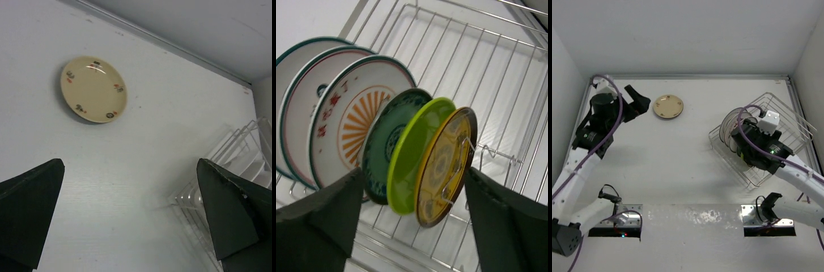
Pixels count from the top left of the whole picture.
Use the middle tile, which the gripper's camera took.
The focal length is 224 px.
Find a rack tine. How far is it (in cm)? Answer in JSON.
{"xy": [461, 152], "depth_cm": 27.8}
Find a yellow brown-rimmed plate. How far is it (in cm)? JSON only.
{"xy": [445, 164], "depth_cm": 25.8}
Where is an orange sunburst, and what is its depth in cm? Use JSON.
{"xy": [348, 116], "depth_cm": 23.4}
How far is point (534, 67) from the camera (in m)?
0.372
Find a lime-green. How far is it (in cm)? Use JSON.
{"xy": [417, 153], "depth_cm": 23.2}
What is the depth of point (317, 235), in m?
0.077
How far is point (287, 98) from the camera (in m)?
0.196
